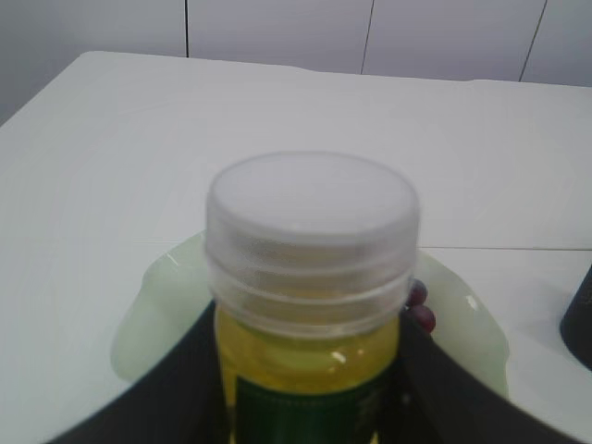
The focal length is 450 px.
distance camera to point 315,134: 0.657 m
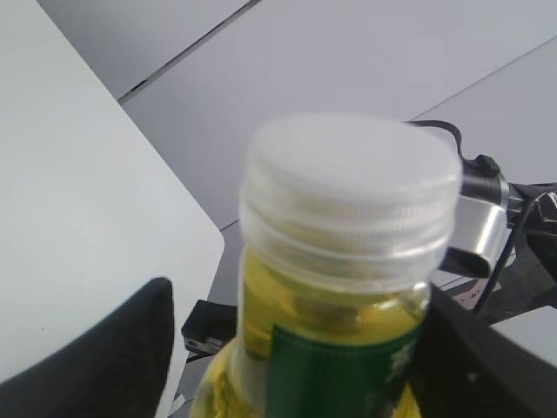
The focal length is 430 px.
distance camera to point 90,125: 0.568 m
